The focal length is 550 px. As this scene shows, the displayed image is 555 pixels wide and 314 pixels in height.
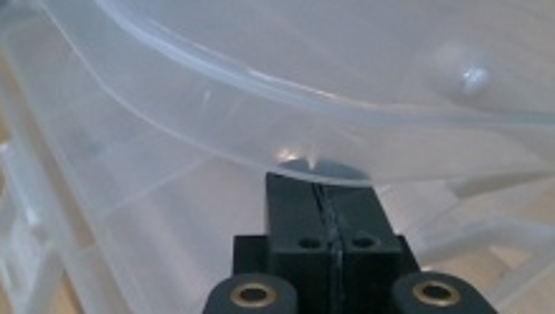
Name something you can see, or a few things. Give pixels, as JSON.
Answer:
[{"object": "raised lid", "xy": [391, 13]}]

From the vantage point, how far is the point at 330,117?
0.11m

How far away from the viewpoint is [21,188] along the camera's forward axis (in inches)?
8.98

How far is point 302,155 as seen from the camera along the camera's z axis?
114 mm

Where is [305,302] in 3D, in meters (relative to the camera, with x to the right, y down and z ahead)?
(0.004, 0.021, 0.080)

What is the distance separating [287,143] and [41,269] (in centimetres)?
15.6

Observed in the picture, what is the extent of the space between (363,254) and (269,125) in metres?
0.04

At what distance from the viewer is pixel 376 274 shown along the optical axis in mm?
80

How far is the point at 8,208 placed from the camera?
0.861 ft

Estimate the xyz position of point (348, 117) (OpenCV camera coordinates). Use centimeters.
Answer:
(1.4, -0.8, 11.1)

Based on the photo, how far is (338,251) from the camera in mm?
82

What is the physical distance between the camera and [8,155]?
0.25 metres

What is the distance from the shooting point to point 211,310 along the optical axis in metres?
0.07
